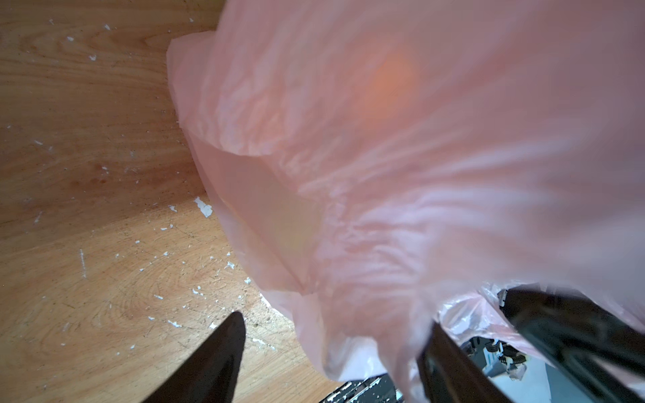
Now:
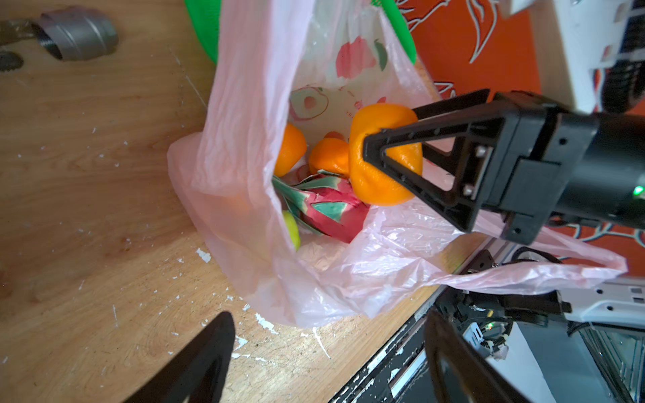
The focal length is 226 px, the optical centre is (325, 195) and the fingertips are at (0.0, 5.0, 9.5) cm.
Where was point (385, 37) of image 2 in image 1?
out of view
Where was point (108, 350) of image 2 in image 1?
[72, 304]
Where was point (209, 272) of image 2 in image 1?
[208, 230]
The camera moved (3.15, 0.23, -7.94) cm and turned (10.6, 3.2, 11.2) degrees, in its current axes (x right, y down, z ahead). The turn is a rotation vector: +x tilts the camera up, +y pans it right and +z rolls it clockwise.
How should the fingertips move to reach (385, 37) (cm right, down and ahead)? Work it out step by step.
Match in image 1: out of view, so can't triangulate
Depth ≈ 19.4 cm
Right of the camera ≈ 5.1 cm
Down from the camera ≈ -12.7 cm
From the fingertips = (right, down, depth) − fingertips = (5.1, -12.7, 19.4) − (0.0, 5.0, 9.5) = (5.1, -17.7, 9.9) cm
Between the fingers? no
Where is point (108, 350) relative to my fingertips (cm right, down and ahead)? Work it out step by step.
Match in image 1: (72, 304)
Lens distortion: small
Corrected for the turn = (72, 304) rotated by (-10.6, -3.2, -11.2) degrees = (37, 435)
Parallax in y = 435 − 350 = 85 px
Pixels from centre = 435 − 195 = 240 px
Depth = (focal length × move down − pixels from centre × move ahead) / parallax = (226 × 0.23 − 240 × (-7.94)) / 85 = (51.98 − (-1905.6)) / 85 = 1957.58 / 85 = 23.0 cm
Right of the camera ≈ -22.2 cm
Down from the camera ≈ 14.8 cm
From the fingertips = (right, down, depth) − fingertips = (-22.2, 14.8, 23.0) − (0.0, 5.0, 9.5) = (-22.2, 9.8, 13.5) cm
Between the fingers? no
